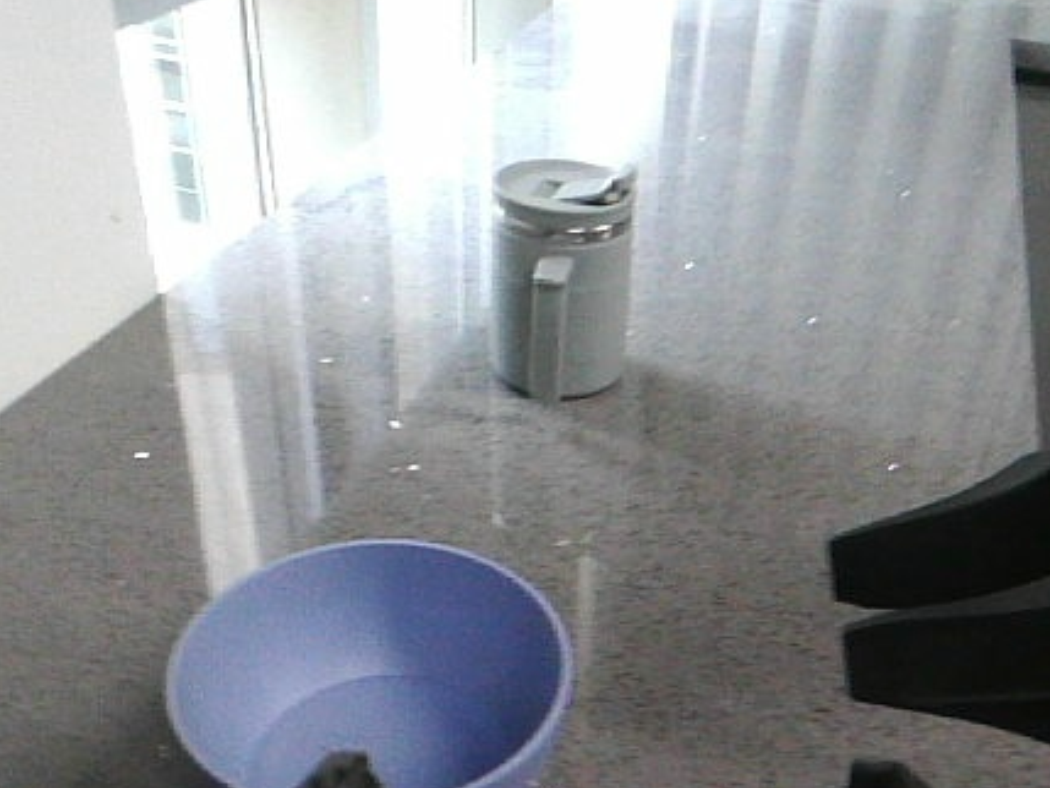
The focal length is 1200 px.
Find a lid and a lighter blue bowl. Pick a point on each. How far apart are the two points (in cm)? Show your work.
Lid: at (556, 194), depth ≈ 70.6 cm
Lighter blue bowl: at (405, 652), depth ≈ 52.8 cm
Offset in the image plane ≈ 25.2 cm
Depth offset = 70.6 - 52.8 = 17.8 cm
Distance = √(offset in the image plane² + depth offset²) = √(25.2² + 17.8²) = 30.9 cm
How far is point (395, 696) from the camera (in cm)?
52.1
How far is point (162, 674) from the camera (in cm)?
53.5
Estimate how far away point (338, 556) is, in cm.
50.9
